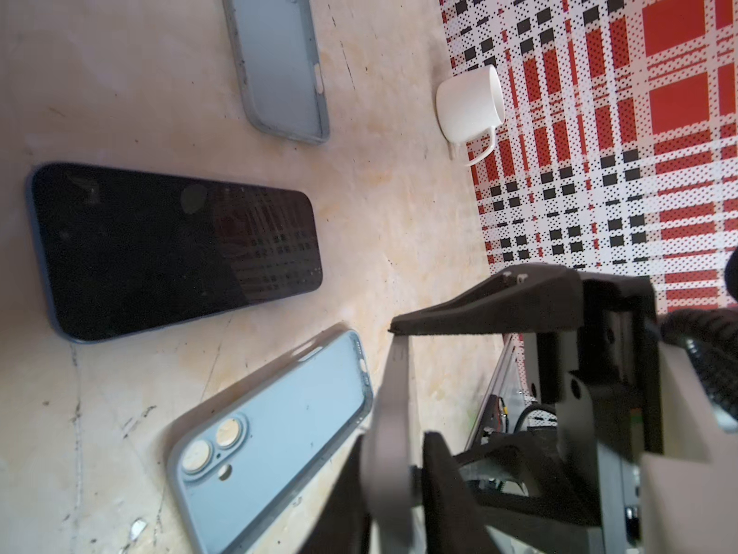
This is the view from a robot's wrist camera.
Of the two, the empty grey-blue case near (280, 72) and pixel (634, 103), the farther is pixel (634, 103).
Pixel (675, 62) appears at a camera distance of 43 cm.
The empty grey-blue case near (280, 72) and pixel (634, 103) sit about 58 cm from each other.
